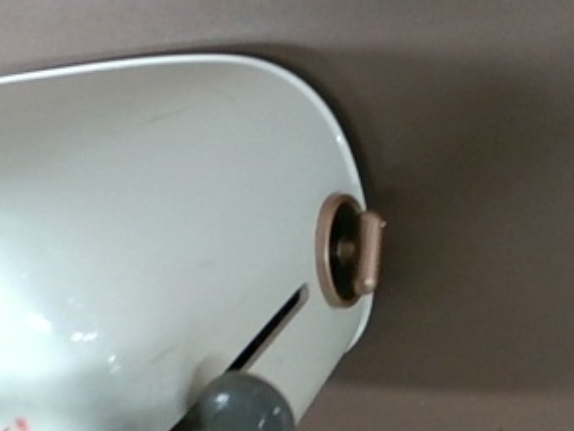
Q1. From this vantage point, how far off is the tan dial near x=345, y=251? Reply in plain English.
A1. From the viewpoint of this photo, the tan dial near x=345, y=251 is 26.3 cm away.

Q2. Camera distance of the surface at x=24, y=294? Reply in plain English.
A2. The estimated depth of the surface at x=24, y=294 from the camera is 17.1 cm.

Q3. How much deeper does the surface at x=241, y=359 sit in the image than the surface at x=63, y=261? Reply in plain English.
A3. The surface at x=241, y=359 is farther from the camera than the surface at x=63, y=261 by 3.6 cm.

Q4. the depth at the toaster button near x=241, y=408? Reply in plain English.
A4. The toaster button near x=241, y=408 lies at roughly 17.6 cm from the camera.

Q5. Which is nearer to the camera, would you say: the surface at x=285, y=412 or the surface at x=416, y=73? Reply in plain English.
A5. When the surface at x=285, y=412 and the surface at x=416, y=73 are compared by distance to the camera, the closer is the surface at x=285, y=412.

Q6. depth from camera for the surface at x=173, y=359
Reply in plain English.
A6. Seen from the camera, the surface at x=173, y=359 lies at a depth of 18.1 cm.

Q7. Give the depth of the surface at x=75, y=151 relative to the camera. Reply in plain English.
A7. The surface at x=75, y=151 lies at roughly 21.1 cm from the camera.

